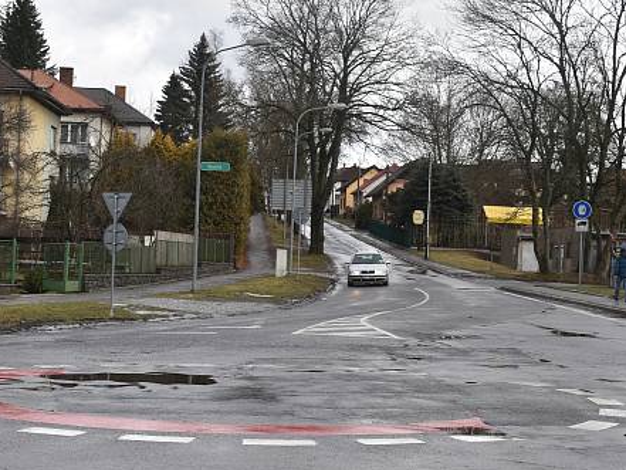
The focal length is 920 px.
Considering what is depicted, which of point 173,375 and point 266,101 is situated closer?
point 173,375

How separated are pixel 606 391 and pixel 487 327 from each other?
34.4 ft

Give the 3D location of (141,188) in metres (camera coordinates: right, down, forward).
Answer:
(-8.21, -2.24, 43.97)

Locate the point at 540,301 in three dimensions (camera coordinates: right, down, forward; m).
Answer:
(8.18, 2.41, 33.56)

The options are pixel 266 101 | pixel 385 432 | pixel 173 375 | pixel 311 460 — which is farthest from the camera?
pixel 266 101

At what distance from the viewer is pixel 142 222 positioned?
149 ft

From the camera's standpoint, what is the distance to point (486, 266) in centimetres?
6677

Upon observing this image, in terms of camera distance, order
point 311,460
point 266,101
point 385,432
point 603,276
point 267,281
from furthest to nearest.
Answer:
1. point 266,101
2. point 603,276
3. point 267,281
4. point 385,432
5. point 311,460

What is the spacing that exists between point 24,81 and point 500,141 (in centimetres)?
2614

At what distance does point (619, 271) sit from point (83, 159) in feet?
77.3

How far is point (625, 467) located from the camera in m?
7.18

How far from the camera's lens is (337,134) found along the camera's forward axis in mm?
61081

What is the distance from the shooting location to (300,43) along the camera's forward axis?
190 ft

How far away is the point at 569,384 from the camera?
40.0 ft

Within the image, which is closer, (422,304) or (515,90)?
(422,304)

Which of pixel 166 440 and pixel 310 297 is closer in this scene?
pixel 166 440

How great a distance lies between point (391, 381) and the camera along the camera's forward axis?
39.2 feet

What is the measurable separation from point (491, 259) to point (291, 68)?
23112mm

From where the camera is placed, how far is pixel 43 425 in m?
8.34

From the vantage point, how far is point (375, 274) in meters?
43.1

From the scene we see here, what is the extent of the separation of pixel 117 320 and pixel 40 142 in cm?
3116

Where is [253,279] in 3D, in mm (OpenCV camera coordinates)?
(-2732, 2015, 42239)

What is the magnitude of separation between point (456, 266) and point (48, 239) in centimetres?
3276
